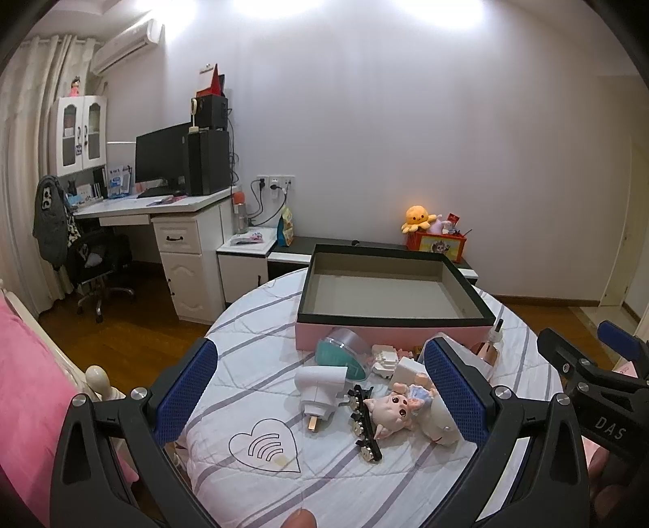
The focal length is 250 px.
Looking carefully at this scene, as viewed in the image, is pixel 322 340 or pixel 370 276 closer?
pixel 322 340

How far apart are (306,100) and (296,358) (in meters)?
1.470

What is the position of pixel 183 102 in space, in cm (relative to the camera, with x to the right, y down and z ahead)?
(-95.5, -116.8, 129.7)

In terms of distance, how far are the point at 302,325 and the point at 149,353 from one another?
129.1 cm

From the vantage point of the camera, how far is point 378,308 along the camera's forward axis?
403mm

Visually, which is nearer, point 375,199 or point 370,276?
point 370,276

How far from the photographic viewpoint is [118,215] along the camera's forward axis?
3.641 feet

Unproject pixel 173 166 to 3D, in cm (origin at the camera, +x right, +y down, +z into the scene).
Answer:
(-95.5, -66.1, 134.9)

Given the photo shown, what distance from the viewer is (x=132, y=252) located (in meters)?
1.901

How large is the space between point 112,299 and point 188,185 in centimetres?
118.3

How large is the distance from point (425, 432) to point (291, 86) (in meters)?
1.650

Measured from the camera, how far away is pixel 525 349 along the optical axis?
0.947 feet

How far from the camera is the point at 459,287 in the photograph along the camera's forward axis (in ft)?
1.335

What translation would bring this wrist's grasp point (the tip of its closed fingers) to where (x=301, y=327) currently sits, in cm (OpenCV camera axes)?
(-2.1, 3.9, 17.4)

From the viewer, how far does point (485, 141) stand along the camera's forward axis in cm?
119.8

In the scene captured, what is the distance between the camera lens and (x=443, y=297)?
0.438m

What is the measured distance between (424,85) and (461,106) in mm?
274

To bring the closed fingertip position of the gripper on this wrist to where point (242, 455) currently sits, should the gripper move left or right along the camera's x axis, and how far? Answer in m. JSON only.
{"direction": "left", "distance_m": 0.071}

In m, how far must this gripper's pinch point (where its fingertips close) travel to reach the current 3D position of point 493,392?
0.092

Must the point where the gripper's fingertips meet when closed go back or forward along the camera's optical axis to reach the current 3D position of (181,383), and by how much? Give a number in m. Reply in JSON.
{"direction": "back", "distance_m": 0.058}

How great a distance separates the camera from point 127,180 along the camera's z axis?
5.083 feet

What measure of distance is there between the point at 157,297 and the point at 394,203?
1799 mm

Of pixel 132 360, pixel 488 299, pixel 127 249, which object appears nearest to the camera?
pixel 488 299

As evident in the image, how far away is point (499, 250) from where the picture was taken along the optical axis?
1.486 metres

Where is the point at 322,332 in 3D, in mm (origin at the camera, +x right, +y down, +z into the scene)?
(5, 81, 305)

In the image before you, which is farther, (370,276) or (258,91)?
(258,91)

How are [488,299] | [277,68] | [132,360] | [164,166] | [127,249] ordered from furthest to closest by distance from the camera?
[127,249]
[164,166]
[277,68]
[132,360]
[488,299]
